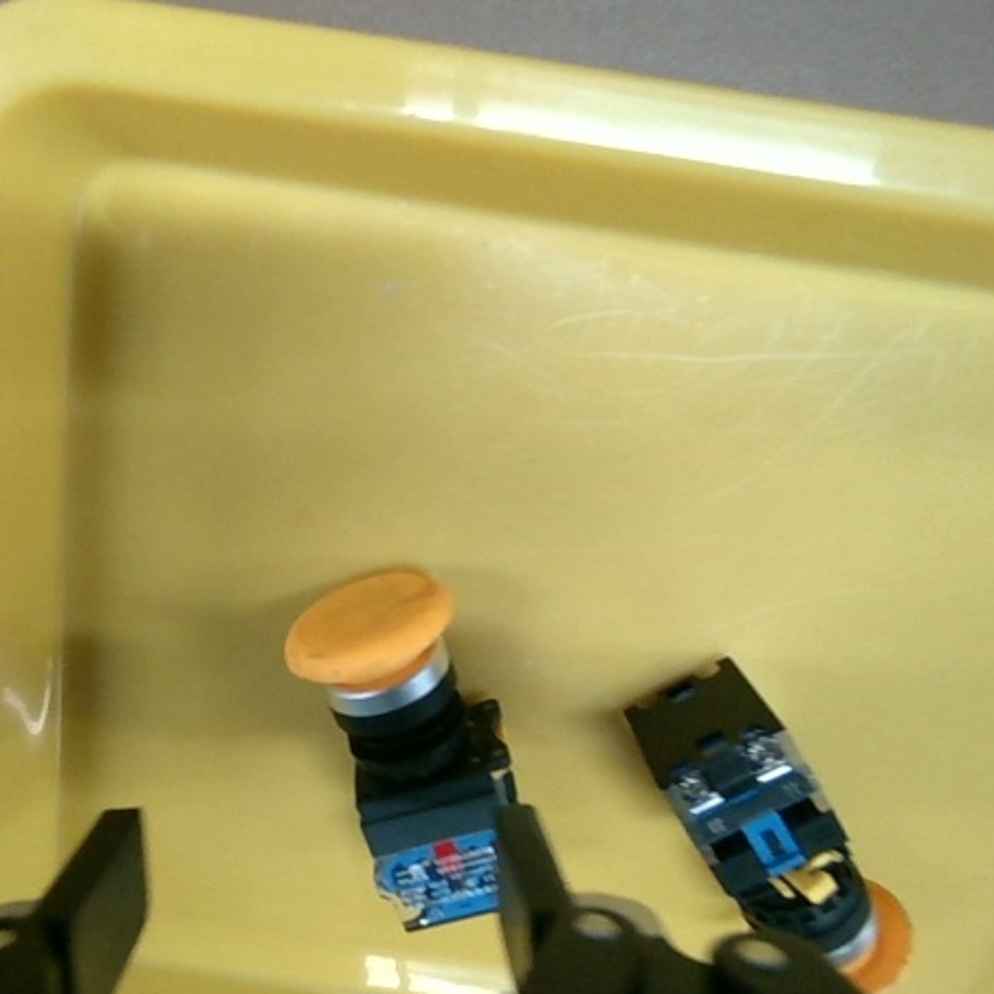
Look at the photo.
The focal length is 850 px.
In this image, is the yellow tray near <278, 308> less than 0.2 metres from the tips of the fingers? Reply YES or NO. YES
